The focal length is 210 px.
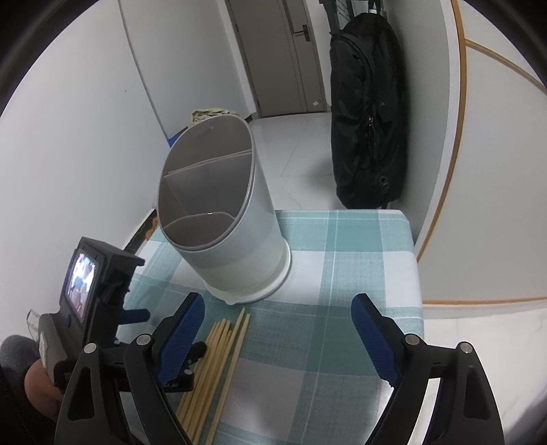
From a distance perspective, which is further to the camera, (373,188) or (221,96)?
(221,96)

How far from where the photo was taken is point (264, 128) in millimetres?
1979

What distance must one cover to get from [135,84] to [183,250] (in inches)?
55.12

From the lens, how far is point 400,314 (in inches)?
7.14

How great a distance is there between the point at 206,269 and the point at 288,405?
0.490ft

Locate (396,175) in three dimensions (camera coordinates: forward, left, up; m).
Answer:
(0.362, -0.233, 0.124)

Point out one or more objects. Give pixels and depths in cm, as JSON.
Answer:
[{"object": "black backpack", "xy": [369, 120], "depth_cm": 29.9}, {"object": "chopsticks", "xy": [226, 346], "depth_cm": 19.8}, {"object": "holder", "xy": [232, 233], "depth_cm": 15.9}]

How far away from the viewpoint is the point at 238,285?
0.210 meters

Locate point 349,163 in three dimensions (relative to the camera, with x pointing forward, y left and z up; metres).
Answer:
(0.386, -0.140, 0.148)

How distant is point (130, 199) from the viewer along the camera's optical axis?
0.988 meters

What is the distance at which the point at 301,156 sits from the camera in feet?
4.479

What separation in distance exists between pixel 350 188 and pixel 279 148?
1254mm

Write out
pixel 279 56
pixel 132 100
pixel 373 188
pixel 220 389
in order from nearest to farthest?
pixel 220 389, pixel 373 188, pixel 132 100, pixel 279 56

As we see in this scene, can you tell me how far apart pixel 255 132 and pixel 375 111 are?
6.279 ft

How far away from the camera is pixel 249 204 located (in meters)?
0.158

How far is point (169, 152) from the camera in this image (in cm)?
19.4

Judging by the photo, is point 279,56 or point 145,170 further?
point 279,56

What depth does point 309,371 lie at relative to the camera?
16.7 centimetres
